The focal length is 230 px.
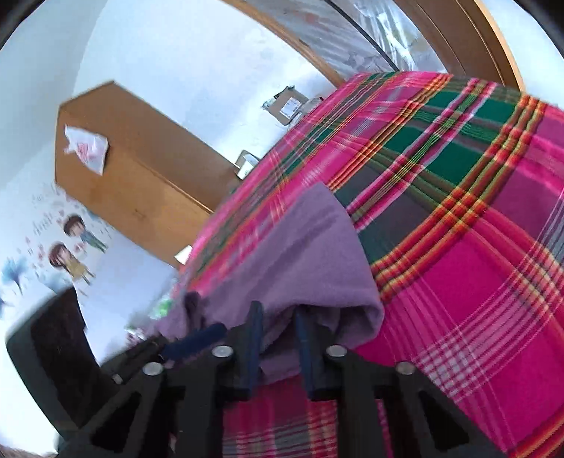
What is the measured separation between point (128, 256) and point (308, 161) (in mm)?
1774

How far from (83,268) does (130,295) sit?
1.449 ft

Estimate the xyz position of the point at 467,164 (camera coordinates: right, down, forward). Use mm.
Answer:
(129, -48, 117)

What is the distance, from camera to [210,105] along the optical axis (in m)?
1.37

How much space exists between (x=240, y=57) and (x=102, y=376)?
1570 millimetres

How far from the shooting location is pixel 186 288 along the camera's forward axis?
496 mm

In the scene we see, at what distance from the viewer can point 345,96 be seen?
435mm

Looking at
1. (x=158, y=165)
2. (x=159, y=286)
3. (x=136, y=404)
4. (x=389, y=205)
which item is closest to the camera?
(x=136, y=404)

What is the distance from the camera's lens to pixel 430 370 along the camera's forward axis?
2.91 inches

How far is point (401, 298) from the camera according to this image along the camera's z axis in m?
0.11

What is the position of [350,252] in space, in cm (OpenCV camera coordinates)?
(4.0, 1.4, 13.1)

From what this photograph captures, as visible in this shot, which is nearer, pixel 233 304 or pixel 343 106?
pixel 233 304

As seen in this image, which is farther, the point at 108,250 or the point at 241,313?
the point at 108,250

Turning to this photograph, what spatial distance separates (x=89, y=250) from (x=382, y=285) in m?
1.95

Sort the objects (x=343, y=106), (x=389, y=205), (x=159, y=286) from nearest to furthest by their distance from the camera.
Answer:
(x=389, y=205)
(x=343, y=106)
(x=159, y=286)

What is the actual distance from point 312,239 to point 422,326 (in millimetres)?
96

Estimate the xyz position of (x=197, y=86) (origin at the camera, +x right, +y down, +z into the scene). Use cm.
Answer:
(-56.3, -98.6, 127.3)

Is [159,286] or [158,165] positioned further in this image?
[159,286]

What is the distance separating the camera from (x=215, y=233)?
1.848 feet

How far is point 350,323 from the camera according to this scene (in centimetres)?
12.2

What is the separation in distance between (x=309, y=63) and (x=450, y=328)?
4.844 ft

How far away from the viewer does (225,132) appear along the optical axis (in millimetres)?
1513

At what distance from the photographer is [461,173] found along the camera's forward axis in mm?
119
